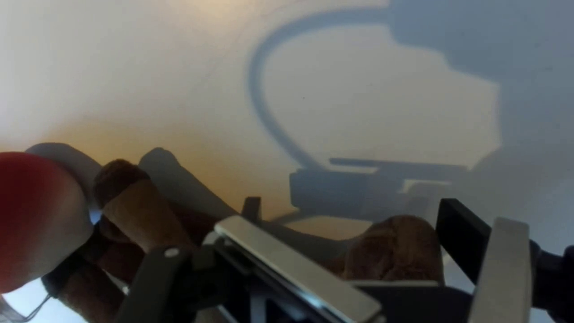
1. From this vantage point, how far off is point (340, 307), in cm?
7 centimeters
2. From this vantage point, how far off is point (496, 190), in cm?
17 centimeters
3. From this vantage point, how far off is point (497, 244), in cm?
11 centimeters
